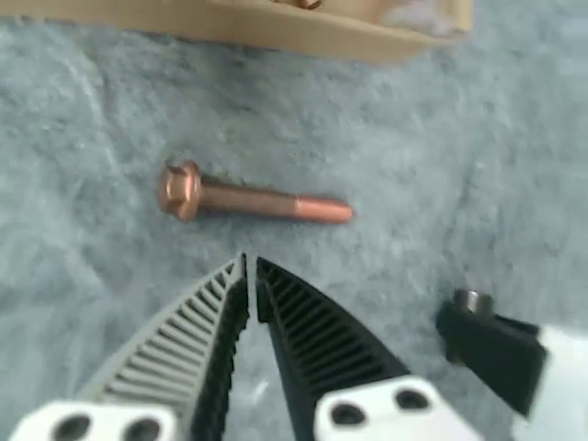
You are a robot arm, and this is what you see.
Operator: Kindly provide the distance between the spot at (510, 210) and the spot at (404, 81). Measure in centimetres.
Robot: A straight line from the spot at (510, 210) to the spot at (404, 81) would be 8.0cm long.
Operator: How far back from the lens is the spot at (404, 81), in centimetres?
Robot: Looking through the camera, the spot at (404, 81) is about 17.8cm away.
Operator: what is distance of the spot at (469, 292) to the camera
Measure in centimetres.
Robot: In this image, the depth of the spot at (469, 292) is roughly 18.5cm.
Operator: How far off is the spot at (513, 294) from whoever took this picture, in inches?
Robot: The estimated depth of the spot at (513, 294) from the camera is 7.8in.
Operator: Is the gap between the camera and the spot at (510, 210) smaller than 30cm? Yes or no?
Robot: Yes
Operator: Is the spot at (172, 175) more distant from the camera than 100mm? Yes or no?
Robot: Yes
